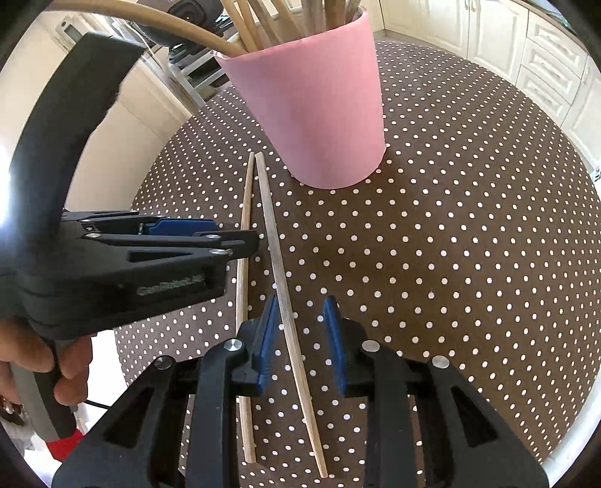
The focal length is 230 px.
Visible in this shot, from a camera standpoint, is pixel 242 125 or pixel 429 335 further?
pixel 242 125

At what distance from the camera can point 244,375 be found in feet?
0.216

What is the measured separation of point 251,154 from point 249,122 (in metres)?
0.051

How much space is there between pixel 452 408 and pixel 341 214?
0.432 ft

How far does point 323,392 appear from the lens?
122mm

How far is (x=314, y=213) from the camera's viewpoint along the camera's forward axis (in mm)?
162

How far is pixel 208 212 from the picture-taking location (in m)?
0.194

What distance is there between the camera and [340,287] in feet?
0.462

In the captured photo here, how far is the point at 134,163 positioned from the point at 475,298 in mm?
449

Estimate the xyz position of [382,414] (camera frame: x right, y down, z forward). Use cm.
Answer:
(2.1, 4.4, 4.6)

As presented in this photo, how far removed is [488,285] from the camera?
0.106 meters

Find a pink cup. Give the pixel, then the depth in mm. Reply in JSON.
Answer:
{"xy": [315, 112], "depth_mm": 106}

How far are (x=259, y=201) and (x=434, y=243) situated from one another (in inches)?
5.17

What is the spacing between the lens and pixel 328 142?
4.97 inches

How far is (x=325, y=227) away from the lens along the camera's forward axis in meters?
0.156

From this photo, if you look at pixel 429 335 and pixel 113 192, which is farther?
pixel 113 192

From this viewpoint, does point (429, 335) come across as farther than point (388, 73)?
No

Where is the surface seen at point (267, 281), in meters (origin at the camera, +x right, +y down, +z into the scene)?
(-0.022, 0.025, 0.156)
